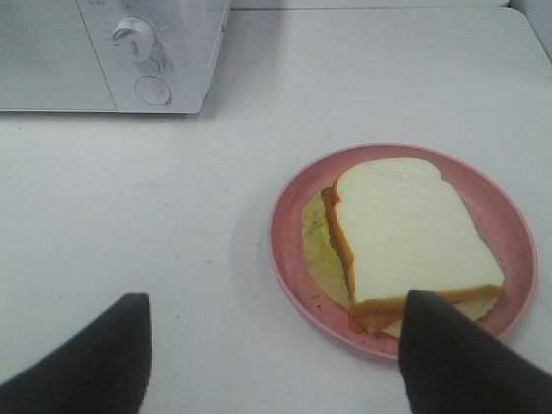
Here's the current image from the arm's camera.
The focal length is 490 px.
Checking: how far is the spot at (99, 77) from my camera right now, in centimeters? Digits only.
49.9
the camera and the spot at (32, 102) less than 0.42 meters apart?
no
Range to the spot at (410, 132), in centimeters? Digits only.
52.2
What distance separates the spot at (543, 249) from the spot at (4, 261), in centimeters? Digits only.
46.5
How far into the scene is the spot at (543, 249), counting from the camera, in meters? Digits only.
0.423
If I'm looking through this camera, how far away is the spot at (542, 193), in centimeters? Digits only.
46.3
